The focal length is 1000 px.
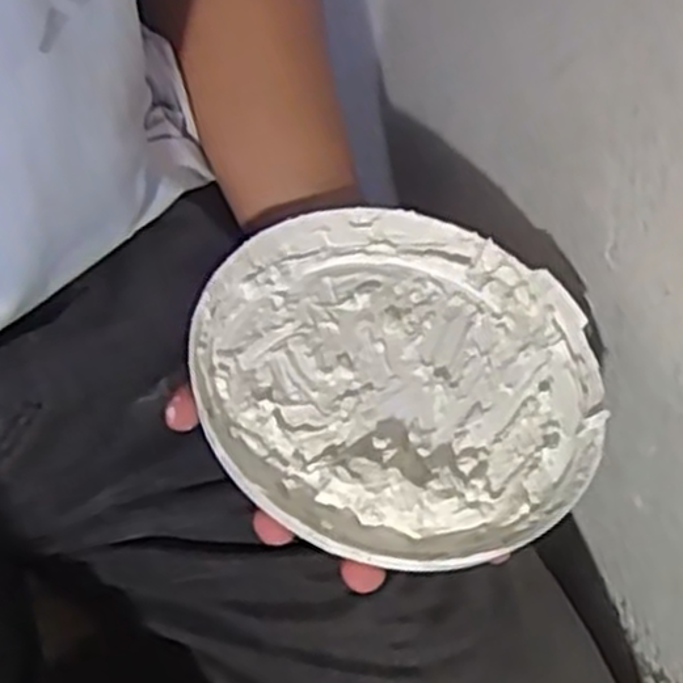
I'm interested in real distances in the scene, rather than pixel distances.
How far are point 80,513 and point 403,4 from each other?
0.385 metres

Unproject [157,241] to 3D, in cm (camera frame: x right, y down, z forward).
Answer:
(-8.5, -4.6, 46.0)

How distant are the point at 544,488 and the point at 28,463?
0.682 ft

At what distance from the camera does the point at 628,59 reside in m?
0.412

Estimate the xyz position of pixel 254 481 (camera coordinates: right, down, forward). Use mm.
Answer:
(-33, 53, 379)

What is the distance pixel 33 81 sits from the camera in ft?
1.063

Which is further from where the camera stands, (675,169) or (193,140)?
(193,140)

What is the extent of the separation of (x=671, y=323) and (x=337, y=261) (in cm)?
14.7

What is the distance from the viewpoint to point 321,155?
0.492 m

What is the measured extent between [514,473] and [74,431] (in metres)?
0.181

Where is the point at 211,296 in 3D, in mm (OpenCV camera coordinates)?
(-55, -19, 425)

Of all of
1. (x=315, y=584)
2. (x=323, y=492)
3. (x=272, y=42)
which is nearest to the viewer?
(x=323, y=492)

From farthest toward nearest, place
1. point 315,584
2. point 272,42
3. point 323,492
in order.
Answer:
point 272,42, point 315,584, point 323,492

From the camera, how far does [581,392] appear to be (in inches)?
17.40

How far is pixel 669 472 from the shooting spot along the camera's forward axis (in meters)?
0.452

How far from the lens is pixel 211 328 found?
42.0 centimetres

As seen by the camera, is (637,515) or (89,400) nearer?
(89,400)

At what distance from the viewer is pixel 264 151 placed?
1.606ft

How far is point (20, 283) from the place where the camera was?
38.4cm

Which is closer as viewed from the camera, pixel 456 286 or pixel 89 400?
pixel 89 400

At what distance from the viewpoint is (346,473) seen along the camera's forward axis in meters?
0.385

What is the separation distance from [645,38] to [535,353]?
0.138 m

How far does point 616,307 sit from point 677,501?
0.298 ft
